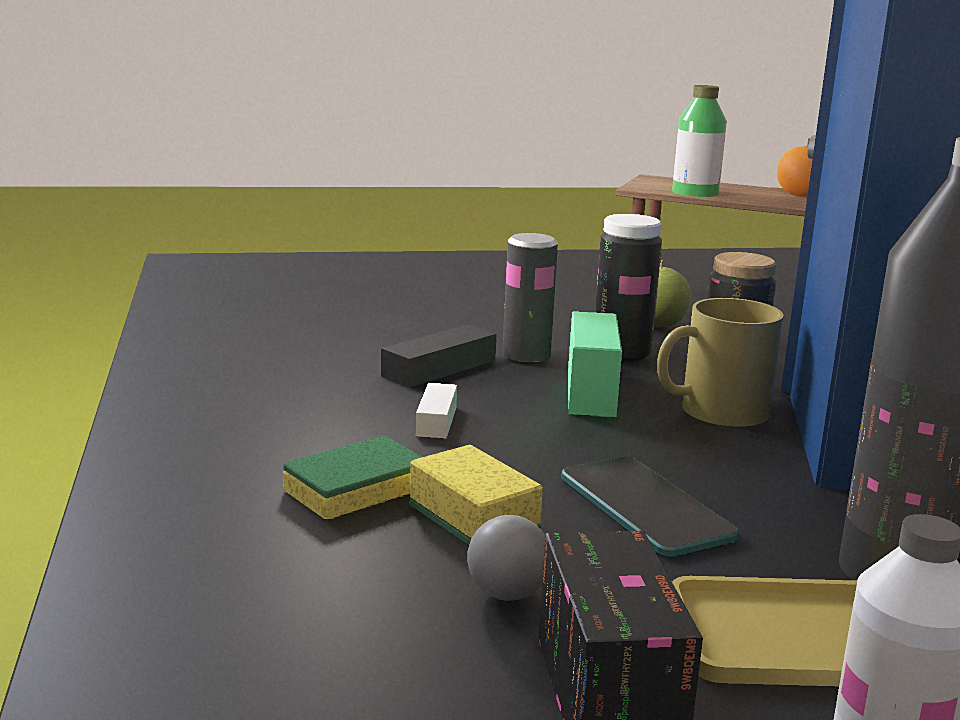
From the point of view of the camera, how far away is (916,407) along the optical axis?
2.428ft

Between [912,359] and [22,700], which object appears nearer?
[22,700]

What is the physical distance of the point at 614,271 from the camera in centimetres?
120.0

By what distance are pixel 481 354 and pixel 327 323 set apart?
0.721 ft

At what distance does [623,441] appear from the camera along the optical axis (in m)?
1.025

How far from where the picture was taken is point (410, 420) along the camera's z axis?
105.2 centimetres

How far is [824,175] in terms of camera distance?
3.459ft

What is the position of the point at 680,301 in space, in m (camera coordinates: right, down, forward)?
(0.235, -0.069, 1.321)

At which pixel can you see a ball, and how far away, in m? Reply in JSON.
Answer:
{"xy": [507, 557], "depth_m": 0.731}

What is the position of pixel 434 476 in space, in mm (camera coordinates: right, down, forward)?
(-34, 88, 852)

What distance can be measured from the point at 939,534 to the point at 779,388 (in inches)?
23.35

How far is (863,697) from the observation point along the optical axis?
0.610 m

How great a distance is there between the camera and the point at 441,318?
1.357 metres

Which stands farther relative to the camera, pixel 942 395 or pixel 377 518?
pixel 377 518

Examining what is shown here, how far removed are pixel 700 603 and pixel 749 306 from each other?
427 mm

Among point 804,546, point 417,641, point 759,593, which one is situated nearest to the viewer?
point 417,641

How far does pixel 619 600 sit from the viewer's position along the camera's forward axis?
2.033 feet

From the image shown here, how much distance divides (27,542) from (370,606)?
1.511 m
